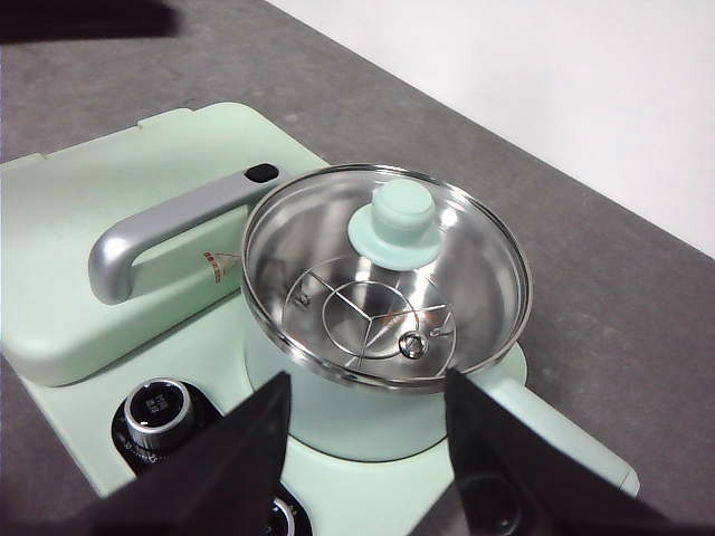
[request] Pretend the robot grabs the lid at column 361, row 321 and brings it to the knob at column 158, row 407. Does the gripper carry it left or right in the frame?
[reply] Left.
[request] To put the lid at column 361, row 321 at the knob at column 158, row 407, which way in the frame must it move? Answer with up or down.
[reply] Down.
